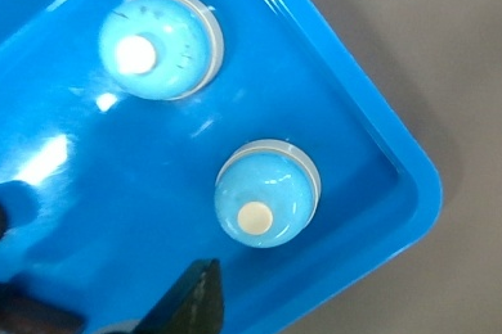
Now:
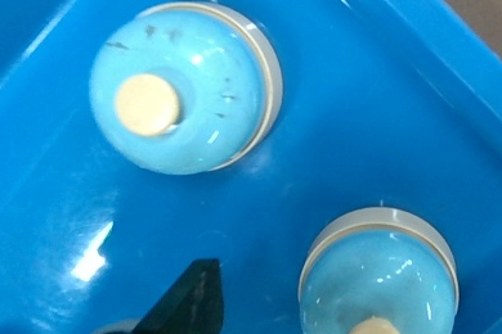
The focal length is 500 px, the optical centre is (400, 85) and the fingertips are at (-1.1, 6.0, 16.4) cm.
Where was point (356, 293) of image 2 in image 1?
[250, 186]
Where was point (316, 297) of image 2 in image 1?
[225, 186]
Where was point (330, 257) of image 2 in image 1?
[239, 163]
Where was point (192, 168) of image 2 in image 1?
[157, 96]
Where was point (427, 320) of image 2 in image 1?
[292, 211]
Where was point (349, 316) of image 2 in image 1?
[243, 199]
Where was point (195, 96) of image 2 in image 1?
[165, 53]
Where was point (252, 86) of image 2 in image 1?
[202, 51]
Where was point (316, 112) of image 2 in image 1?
[243, 72]
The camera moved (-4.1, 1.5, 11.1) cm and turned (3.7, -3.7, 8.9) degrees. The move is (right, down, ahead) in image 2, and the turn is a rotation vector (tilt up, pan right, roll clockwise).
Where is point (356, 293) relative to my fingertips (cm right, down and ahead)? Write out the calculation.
Match in image 1: (250, 186)
Lens distortion: small
Corrected for the turn = (250, 186) rotated by (-3.7, 3.7, -8.9) degrees = (302, 238)
Disparity in y = 238 - 293 = -55 px
Pixels from centre = 238 - 85 = 153 px
Depth = (focal length * move down - pixels from centre * move ahead) / disparity = (500 * 1.5 - 153 * 11.1) / (-55) = (750 - 1698.3) / (-55) = -948.3 / (-55) = 17.2 cm
Right of the camera = (x - centre x) * depth / focal length = (356 - 400) * 17.2 / 500 = -1.5 cm
Down from the camera = (y - centre y) * depth / focal length = (293 - 85) * 17.2 / 500 = 7.2 cm
Offset = (right, down, depth) - fingertips = (-1.5, 7.2, 17.2) - (-1.1, 6.0, 16.4) = (-0.4, 1.2, 0.8) cm
Between the fingers? maybe
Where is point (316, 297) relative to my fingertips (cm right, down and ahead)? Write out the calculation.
Match in image 1: (225, 186)
Lens distortion: small
Corrected for the turn = (225, 186) rotated by (-3.7, 3.7, -8.9) degrees = (278, 241)
Disparity in y = 241 - 297 = -56 px
Pixels from centre = 241 - 85 = 156 px
Depth = (focal length * move down - pixels from centre * move ahead) / disparity = (500 * 1.5 - 156 * 11.1) / (-56) = (750 - 1731.6) / (-56) = -981.6 / (-56) = 17.5 cm
Right of the camera = (x - centre x) * depth / focal length = (316 - 400) * 17.5 / 500 = -2.9 cm
Down from the camera = (y - centre y) * depth / focal length = (297 - 85) * 17.5 / 500 = 7.4 cm
Offset = (right, down, depth) - fingertips = (-2.9, 7.4, 17.5) - (-1.1, 6.0, 16.4) = (-1.8, 1.4, 1.1) cm
Between the fingers? maybe
